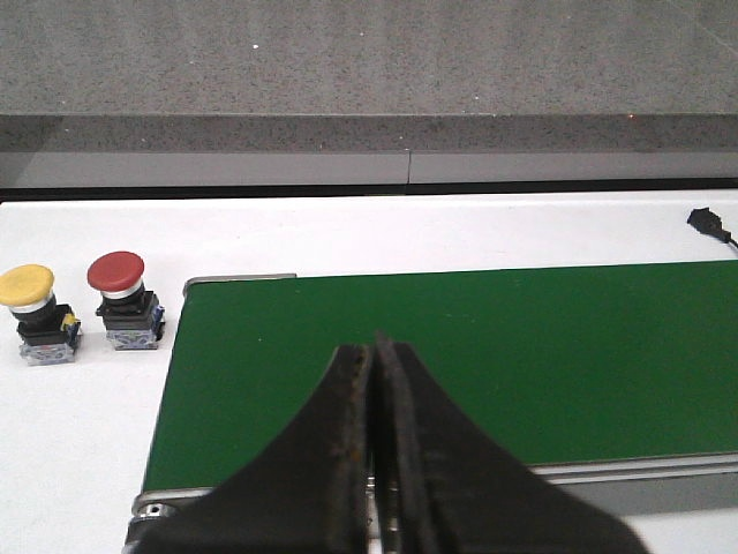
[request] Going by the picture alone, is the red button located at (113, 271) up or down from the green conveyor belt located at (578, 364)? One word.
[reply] up
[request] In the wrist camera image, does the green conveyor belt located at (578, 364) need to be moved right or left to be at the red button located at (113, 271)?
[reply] left
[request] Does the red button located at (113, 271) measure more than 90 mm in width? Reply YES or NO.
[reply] NO
